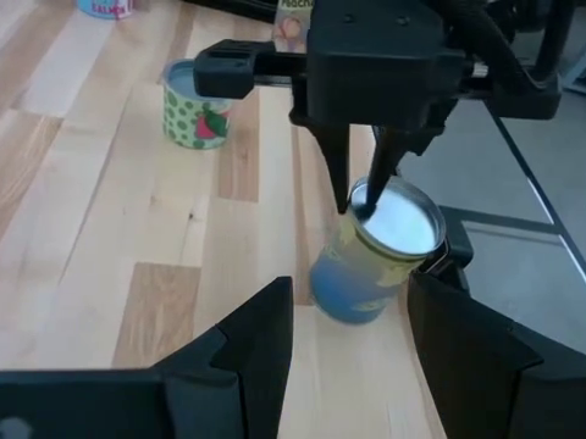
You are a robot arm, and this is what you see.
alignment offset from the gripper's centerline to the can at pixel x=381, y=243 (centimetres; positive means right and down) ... (+3.1, +3.9)
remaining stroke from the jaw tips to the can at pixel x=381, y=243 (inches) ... 5.0
